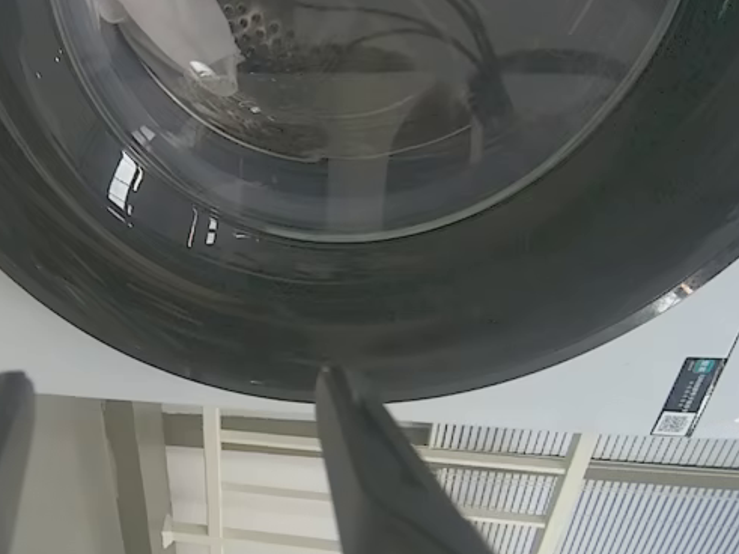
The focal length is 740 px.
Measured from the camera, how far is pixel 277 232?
0.418m

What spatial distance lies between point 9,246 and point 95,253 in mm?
49

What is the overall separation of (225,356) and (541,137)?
0.682ft

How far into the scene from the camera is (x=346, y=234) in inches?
16.67

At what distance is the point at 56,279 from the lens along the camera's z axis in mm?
392

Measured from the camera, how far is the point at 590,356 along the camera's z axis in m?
0.492

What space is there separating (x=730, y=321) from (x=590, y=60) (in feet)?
0.571

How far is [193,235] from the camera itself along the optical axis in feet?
1.334

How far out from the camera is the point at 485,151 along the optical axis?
1.427 feet

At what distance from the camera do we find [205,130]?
447 millimetres

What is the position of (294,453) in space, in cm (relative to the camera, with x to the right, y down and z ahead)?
(-15.9, 37.6, 157.6)

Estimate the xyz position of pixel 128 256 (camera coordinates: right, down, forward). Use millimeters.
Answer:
(-132, -11, 396)

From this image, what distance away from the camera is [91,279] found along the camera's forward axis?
394 mm

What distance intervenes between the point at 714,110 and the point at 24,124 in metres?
0.329

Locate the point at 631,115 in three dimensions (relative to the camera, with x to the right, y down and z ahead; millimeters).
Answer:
(123, -79, 401)

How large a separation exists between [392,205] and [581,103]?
0.107 metres

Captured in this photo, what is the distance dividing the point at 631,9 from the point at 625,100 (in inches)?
1.75

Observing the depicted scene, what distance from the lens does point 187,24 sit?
1.509 feet
